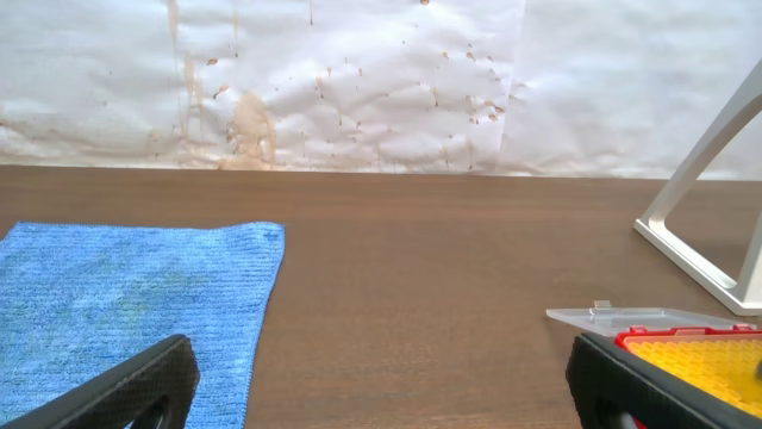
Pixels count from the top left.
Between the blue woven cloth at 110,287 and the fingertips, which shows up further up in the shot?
the blue woven cloth at 110,287
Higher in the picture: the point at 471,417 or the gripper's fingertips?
the gripper's fingertips
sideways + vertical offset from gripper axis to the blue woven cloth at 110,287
26.1 centimeters left, then 14.7 centimeters down
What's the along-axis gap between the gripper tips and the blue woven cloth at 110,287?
roughly 20.4 centimeters
